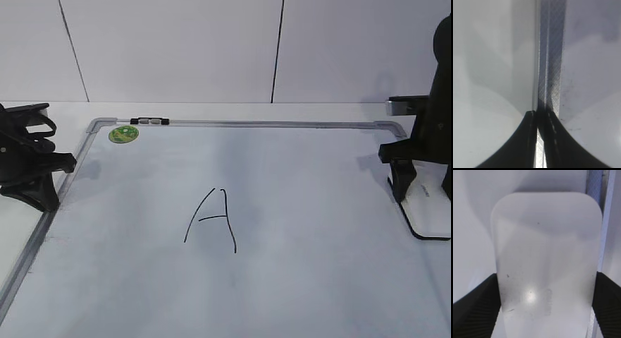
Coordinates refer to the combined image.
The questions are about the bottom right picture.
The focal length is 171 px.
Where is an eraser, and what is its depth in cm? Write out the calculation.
Position in the image: (547, 232)
Opposite edges: (496, 265), (597, 265)
Size in pixels = 597 − 496 = 101 px
Physical size ≈ 6.0 cm
Depth = focal length × physical size ÷ size in pixels = 171 × 6.0 ÷ 101 = 10.2 cm
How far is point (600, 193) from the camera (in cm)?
11.9
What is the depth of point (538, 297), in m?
0.108
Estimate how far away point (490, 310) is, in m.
0.100
